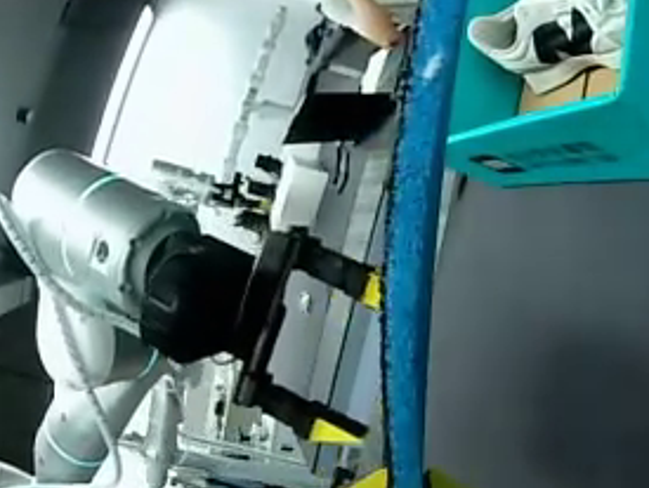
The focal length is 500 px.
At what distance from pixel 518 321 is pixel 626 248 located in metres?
0.17

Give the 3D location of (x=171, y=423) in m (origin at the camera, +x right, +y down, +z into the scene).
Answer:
(-0.598, 0.652, 1.721)

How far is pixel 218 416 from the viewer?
4545mm

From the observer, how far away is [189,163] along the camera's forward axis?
178.63 inches

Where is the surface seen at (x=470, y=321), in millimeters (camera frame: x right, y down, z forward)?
(195, 104, 638)

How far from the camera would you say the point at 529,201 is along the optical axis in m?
0.57

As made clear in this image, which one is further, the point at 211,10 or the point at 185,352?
the point at 211,10

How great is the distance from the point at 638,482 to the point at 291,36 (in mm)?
4882

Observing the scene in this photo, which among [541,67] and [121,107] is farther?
[121,107]

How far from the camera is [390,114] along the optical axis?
1.32m

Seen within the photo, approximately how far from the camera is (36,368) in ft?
14.24

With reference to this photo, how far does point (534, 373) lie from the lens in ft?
1.57

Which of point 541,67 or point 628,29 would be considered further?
point 541,67

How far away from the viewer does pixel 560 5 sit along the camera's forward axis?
43.3cm

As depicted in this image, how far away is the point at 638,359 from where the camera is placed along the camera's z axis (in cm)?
34.4

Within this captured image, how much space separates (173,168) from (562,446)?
1.42 m

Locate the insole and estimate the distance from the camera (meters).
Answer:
(423, 180), 0.074 meters

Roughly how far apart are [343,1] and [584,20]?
47.66 inches
